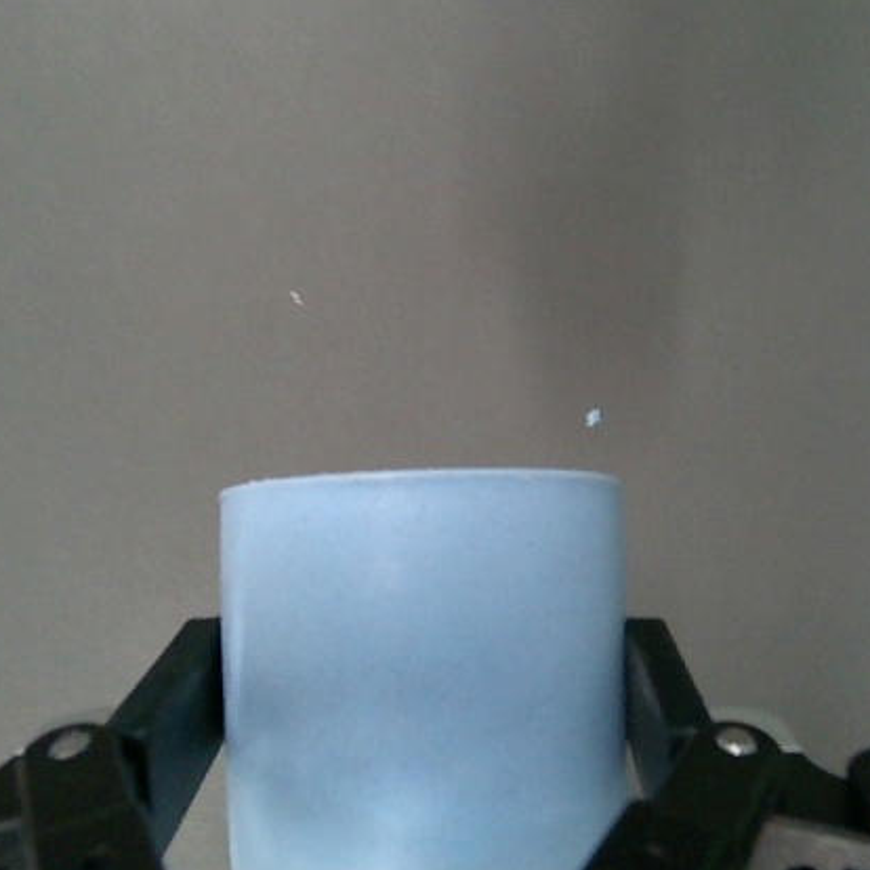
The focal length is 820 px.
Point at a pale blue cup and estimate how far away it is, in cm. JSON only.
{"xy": [423, 620], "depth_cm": 11.4}
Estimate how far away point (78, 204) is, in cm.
37.3
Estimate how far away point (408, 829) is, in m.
0.11
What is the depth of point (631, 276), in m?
0.39
